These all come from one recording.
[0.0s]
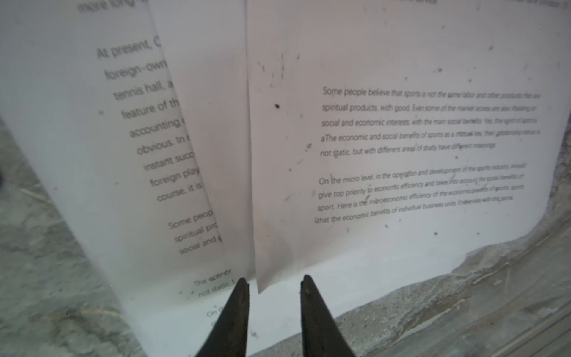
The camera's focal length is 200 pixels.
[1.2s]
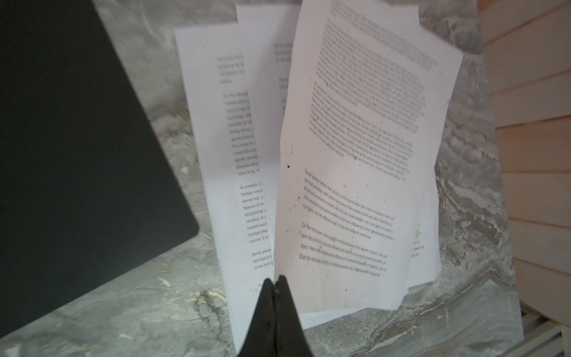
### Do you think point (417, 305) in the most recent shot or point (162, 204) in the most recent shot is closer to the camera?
point (162, 204) in the most recent shot

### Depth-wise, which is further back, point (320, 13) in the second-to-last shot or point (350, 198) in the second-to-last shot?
point (350, 198) in the second-to-last shot

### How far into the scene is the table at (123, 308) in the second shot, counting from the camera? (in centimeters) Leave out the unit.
18.0

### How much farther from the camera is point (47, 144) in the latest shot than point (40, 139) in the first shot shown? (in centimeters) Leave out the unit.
9.4

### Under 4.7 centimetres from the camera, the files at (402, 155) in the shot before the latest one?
no

